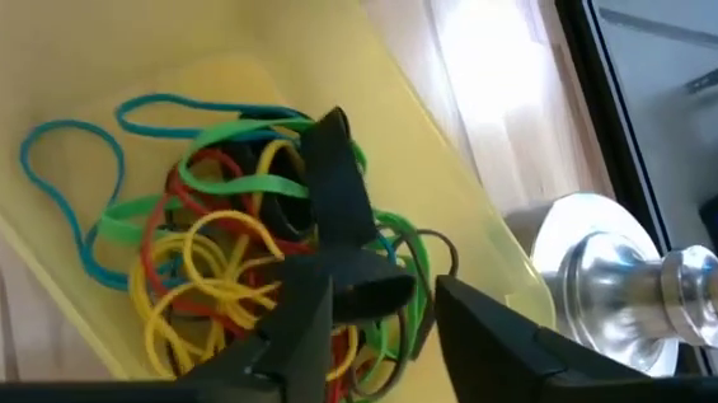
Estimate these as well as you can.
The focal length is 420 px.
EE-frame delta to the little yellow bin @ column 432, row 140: Right 1.9 cm, up 3.1 cm, forward 6.2 cm.
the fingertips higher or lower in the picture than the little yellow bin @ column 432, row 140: Lower.
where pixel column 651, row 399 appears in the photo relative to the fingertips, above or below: Below.
